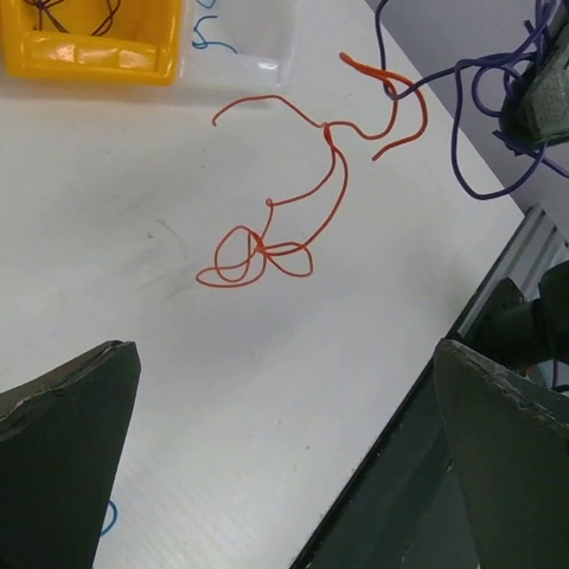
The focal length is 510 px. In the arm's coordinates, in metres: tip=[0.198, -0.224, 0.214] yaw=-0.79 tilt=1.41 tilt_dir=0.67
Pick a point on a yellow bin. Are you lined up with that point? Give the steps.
Yellow bin: at (129, 53)
Going straight down, the gripper lands at: (93, 460)
Gap right in the image ≈ -0.039 m (measured parallel to the ground, though from here the point appears right of the landing spot)
Gap up in the image ≈ 0.271 m
Image right, in the arm's axes = (cos(yaw), sin(yaw)) = (cos(-0.79), sin(-0.79)) = (0.704, -0.710)
Image up, in the arm's axes = (-sin(yaw), cos(yaw)) = (0.710, 0.704)
Move = gap right × image right + gap up × image up = -0.039 × (0.704, -0.710) + 0.271 × (0.710, 0.704) = (0.165, 0.218) m
Target = tip + move = (0.198, -0.224) + (0.165, 0.218) = (0.363, -0.006) m
Distance to move = √(0.165² + 0.218²) = 0.273 m
Lined up (within 0.02 m)? 0.273 ≥ 0.02, so no
